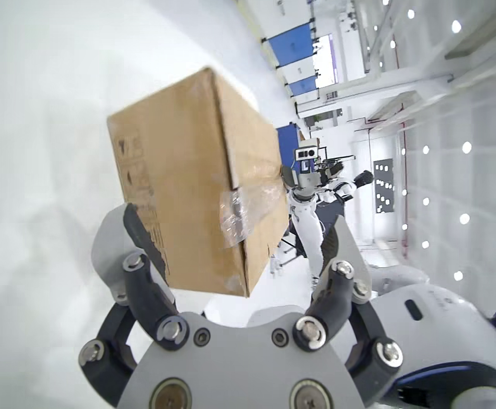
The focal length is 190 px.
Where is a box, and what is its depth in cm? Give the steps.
Position in the image: (185, 174)
Edge pixels: (162, 89), (258, 280)
Span in the image = √((258 − 162)² + (280 − 89)²) = 214 px
Actual span ≈ 23.8 cm
Depth = focal length × actual span ÷ span in the image = 190 × 23.8 ÷ 214 = 21.1 cm
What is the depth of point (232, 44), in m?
2.493
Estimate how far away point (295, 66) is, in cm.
503.4
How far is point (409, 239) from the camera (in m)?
6.087
